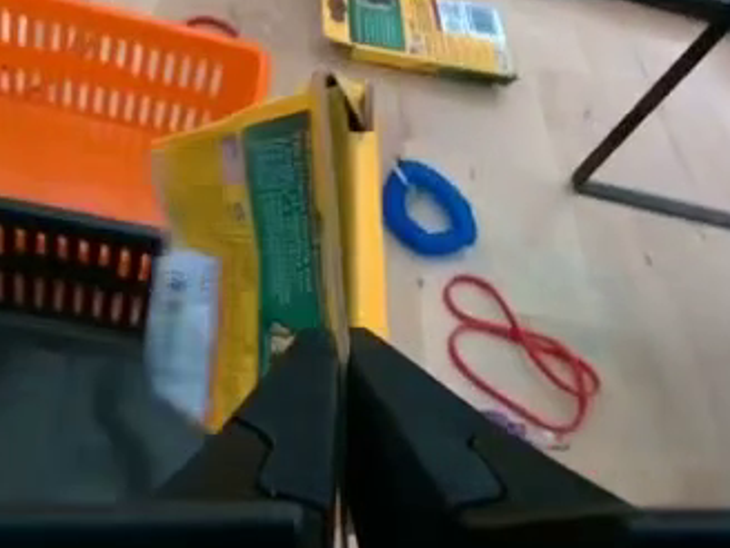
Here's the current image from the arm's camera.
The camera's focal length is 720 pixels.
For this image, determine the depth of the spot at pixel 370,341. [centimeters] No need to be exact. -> 10 cm.
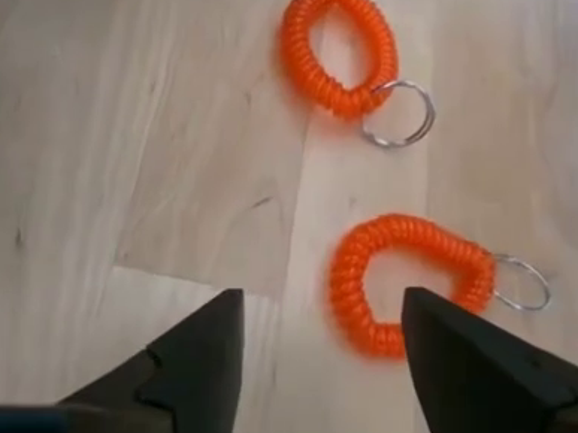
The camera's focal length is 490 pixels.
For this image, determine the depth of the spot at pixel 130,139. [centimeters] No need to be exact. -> 14 cm.
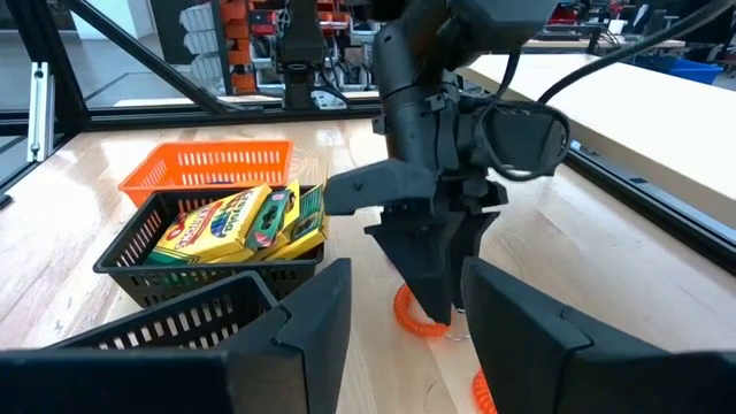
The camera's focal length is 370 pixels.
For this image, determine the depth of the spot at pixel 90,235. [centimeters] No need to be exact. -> 37 cm.
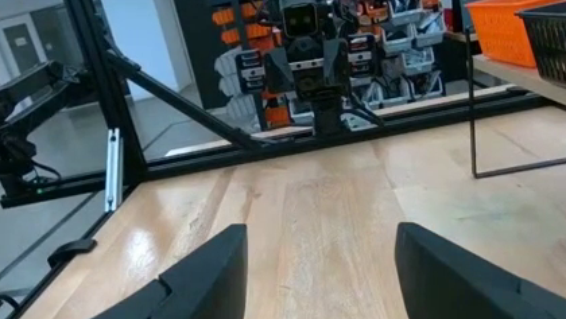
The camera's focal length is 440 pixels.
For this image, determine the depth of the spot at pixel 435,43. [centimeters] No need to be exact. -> 221 cm.
